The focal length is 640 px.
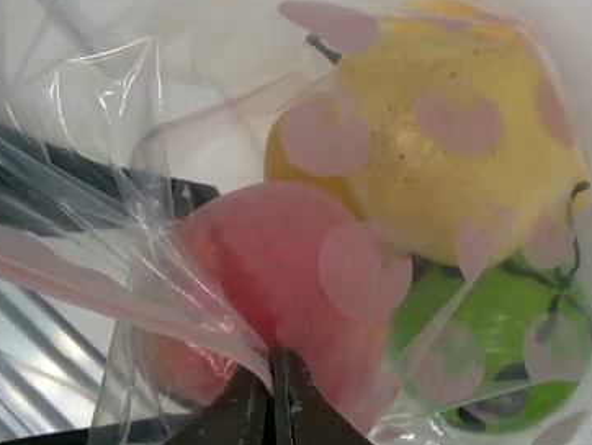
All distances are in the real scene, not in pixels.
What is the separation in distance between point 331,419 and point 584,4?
0.933 ft

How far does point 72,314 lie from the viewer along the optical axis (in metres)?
0.376

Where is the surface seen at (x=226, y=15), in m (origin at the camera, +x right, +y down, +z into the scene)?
(-0.039, -0.115, 0.366)

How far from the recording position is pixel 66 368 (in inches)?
14.62

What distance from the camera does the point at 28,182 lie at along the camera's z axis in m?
0.167

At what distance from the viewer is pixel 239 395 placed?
10.9 cm

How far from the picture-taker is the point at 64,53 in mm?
382

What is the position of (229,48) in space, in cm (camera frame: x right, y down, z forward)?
(-3.7, -9.7, 36.7)

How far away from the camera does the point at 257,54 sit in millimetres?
365

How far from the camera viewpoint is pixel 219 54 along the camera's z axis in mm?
368

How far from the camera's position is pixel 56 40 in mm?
387

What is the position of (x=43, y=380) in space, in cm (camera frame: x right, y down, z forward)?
(-15.2, 9.4, 37.5)

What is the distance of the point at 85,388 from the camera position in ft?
1.197

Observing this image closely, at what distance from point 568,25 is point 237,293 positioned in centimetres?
24.2
